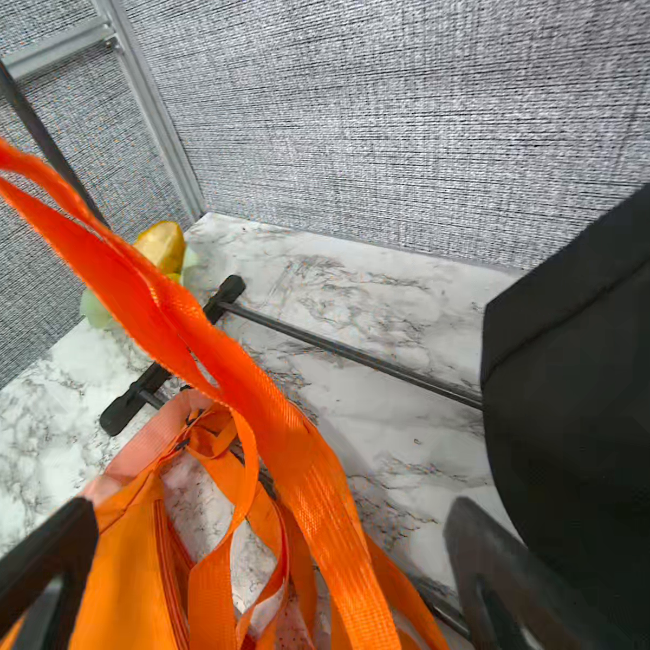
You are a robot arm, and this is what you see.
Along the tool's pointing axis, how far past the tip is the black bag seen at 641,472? That'd be 7.0 cm.
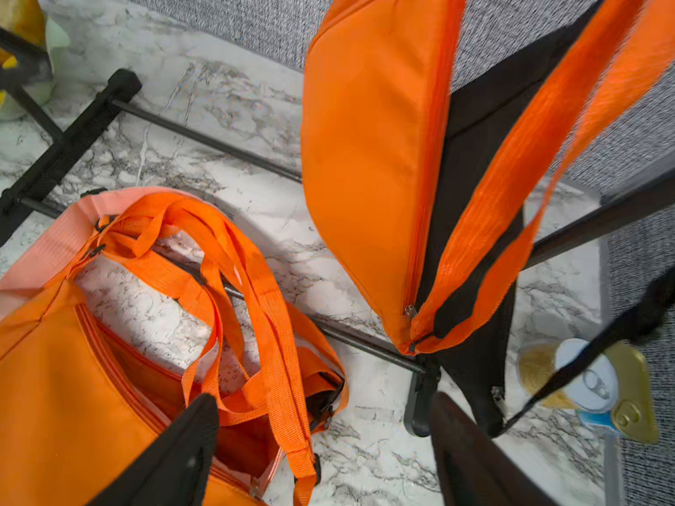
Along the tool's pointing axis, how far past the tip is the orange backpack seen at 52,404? That'd be 10.5 cm.
